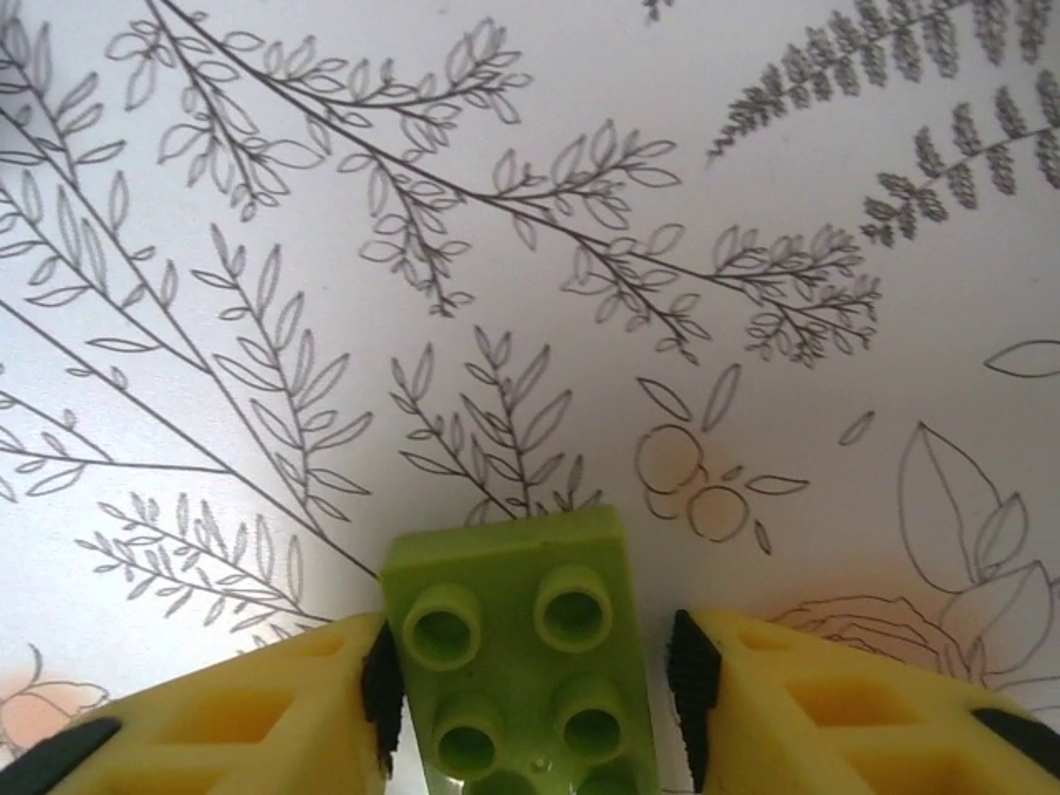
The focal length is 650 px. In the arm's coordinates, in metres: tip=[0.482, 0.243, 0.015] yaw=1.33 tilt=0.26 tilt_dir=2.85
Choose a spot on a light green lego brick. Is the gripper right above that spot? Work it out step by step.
Light green lego brick: at (514, 640)
Where the gripper would land: (543, 643)
Offset right in the image ~ -0.004 m
Offset up in the image ~ 0.006 m
Image right, in the arm's axes = (cos(yaw), sin(yaw)) = (cos(1.33), sin(1.33)) = (0.238, 0.971)
Image up, in the arm's axes = (-sin(yaw), cos(yaw)) = (-0.971, 0.238)
Move = offset right * image right + offset up * image up = -0.004 * (0.238, 0.971) + 0.006 * (-0.971, 0.238) = (-0.007, -0.002) m
New position = tip + move = (0.482, 0.243) + (-0.007, -0.002) = (0.475, 0.241) m
Distance to move = sqrt((-0.007)**2 + (-0.002)**2) = 0.007 m
Lined up (within 0.02 m)? 0.007 < 0.02, so yes
